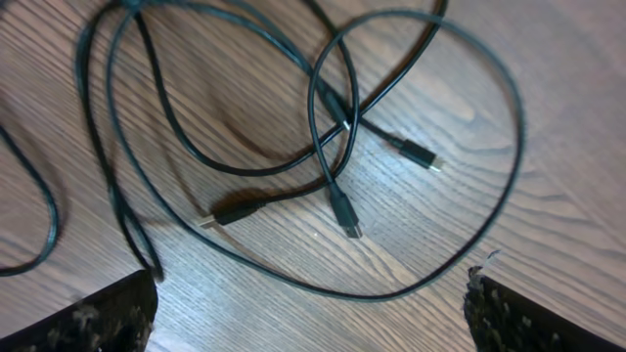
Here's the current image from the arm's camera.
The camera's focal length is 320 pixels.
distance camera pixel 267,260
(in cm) 24.6 centimetres
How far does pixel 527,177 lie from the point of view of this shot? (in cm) 24.2 centimetres
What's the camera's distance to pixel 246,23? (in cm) 21.0 centimetres
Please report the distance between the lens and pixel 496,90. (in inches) 9.0 inches
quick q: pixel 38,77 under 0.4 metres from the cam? Yes
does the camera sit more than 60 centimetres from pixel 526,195 No
